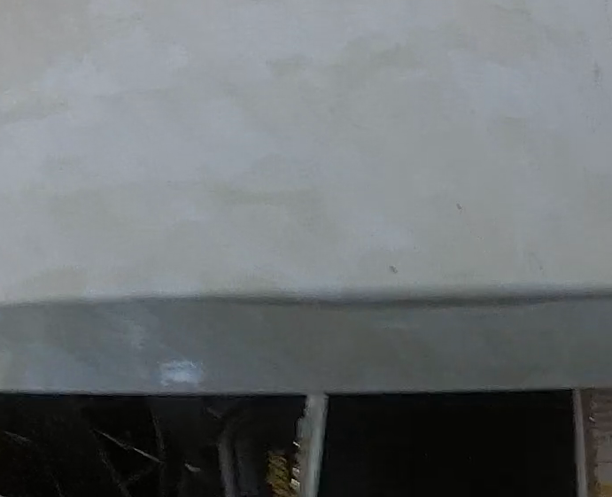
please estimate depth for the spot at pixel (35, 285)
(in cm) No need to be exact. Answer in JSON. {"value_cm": 12}
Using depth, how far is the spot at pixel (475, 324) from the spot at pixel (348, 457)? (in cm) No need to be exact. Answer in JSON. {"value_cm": 4}
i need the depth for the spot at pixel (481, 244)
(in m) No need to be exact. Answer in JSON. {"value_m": 0.10}
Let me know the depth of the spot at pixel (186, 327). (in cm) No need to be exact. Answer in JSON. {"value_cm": 12}
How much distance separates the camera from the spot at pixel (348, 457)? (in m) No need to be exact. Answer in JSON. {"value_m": 0.12}
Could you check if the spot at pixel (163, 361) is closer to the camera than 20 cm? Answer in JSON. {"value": true}
